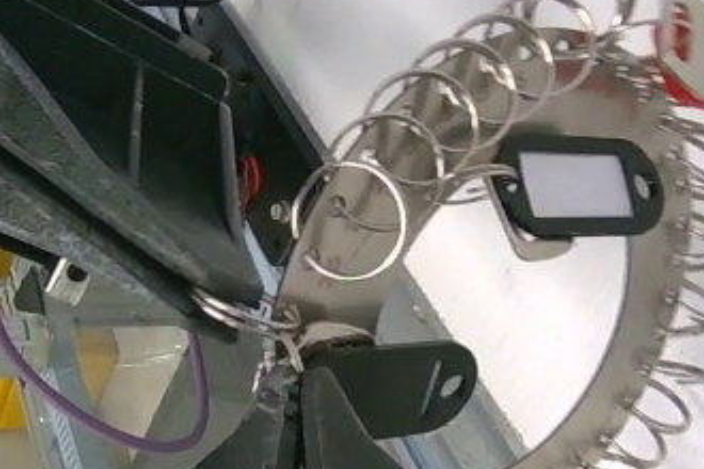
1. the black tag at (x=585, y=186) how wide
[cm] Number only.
2.0
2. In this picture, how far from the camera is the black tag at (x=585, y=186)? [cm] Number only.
16.8
